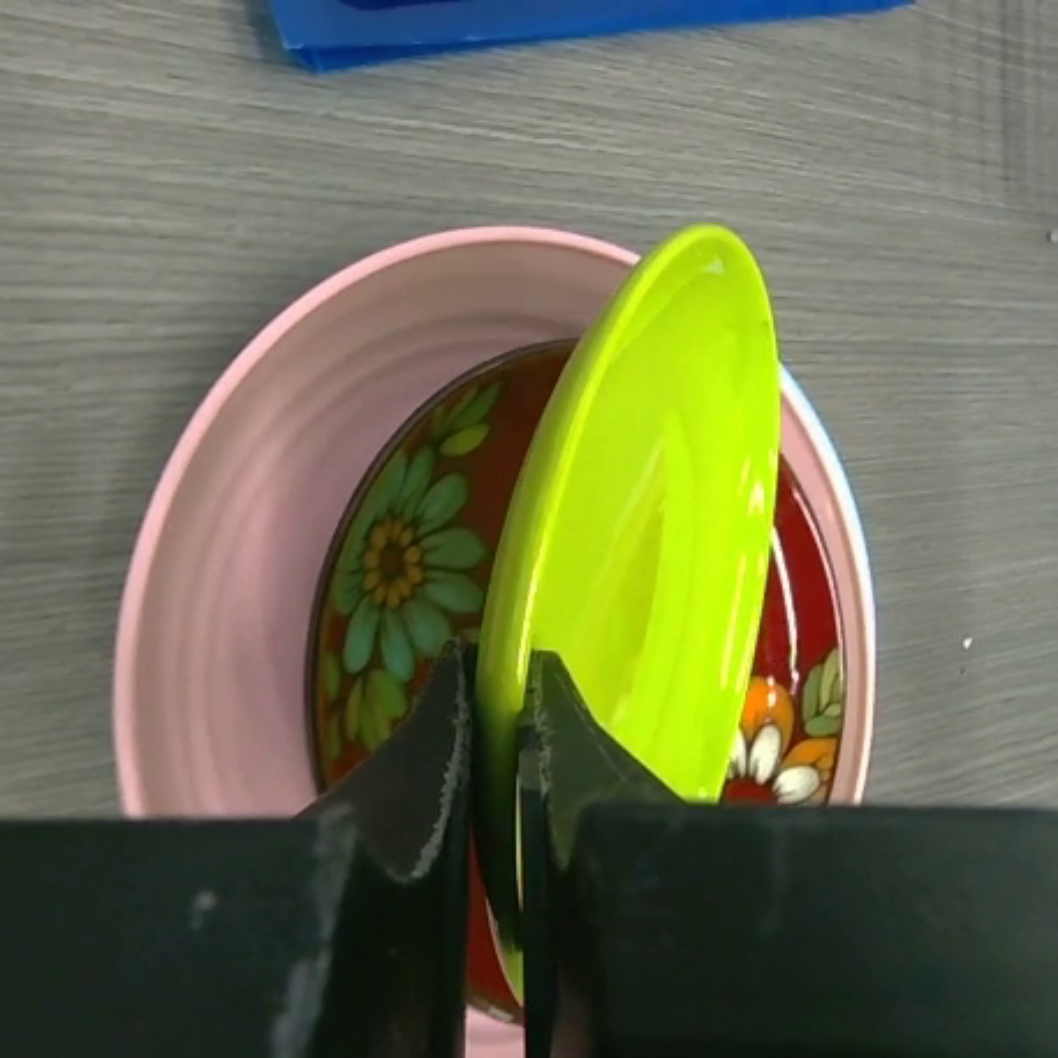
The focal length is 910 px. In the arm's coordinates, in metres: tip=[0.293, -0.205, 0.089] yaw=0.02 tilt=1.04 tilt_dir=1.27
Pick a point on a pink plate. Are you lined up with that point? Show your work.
Pink plate: pixel (269, 464)
Going straight down, the gripper lands at: (399, 664)
Error right in the image: about -0.022 m
Error up in the image: about 0.044 m
Image right, in the arm's axes = (cos(yaw), sin(yaw)) = (cos(0.02), sin(0.02)) = (1.000, 0.020)
Image up, in the arm's axes = (-sin(yaw), cos(yaw)) = (-0.020, 1.000)
Move = error right * image right + error up * image up = -0.022 * (1.000, 0.020) + 0.044 * (-0.020, 1.000) = (-0.023, 0.044) m
New position = tip + move = (0.293, -0.205) + (-0.023, 0.044) = (0.270, -0.161) m
Length of the move = sqrt((-0.023)^2 + 0.044^2) = 0.050 m
Lined up (within 0.02 m)? 0.050 >= 0.02, so no
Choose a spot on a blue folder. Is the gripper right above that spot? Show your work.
Blue folder: pixel (325, 33)
Going straight down, the gripper lands at: (399, 664)
Error right in the image: about -0.016 m
Error up in the image: about 0.141 m
Image right, in the arm's axes = (cos(yaw), sin(yaw)) = (cos(0.02), sin(0.02)) = (1.000, 0.020)
Image up, in the arm's axes = (-sin(yaw), cos(yaw)) = (-0.020, 1.000)
Move = error right * image right + error up * image up = -0.016 * (1.000, 0.020) + 0.141 * (-0.020, 1.000) = (-0.019, 0.141) m
New position = tip + move = (0.293, -0.205) + (-0.019, 0.141) = (0.274, -0.064) m
Length of the move = sqrt((-0.019)^2 + 0.141^2) = 0.142 m
Lined up (within 0.02 m)? 0.142 >= 0.02, so no
